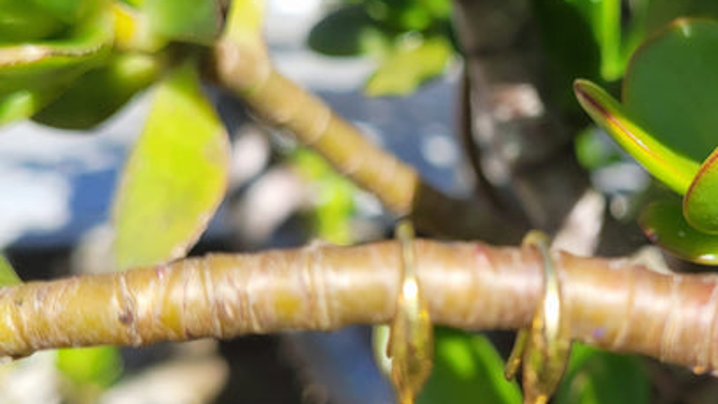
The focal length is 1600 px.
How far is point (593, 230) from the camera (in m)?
0.19
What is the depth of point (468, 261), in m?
0.11
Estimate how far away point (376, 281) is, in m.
0.11
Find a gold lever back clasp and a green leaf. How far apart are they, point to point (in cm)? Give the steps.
Gold lever back clasp: at (408, 359), depth ≈ 11.9 cm
Green leaf: at (172, 175), depth ≈ 14.8 cm
Gap across the image ≈ 2.9 cm
Depth gap = 14.8 − 11.9 = 2.9 cm
Total distance = √(gap across the image² + depth gap²) = √(2.9² + 2.9²) = 4.1 cm
